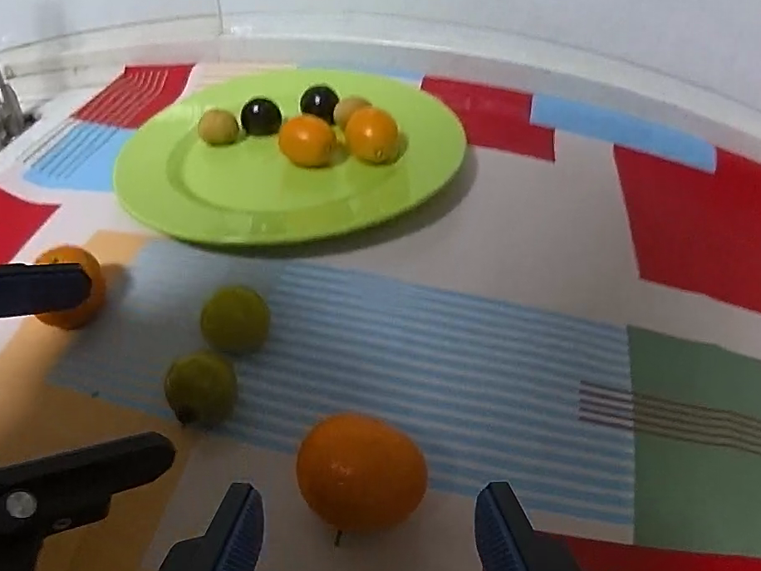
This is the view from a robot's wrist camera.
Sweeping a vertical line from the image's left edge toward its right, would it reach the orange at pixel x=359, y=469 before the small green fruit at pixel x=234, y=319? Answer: no
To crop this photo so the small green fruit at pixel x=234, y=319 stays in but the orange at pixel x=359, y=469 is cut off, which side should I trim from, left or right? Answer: right
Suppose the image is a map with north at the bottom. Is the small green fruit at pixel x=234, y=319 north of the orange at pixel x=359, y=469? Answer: no
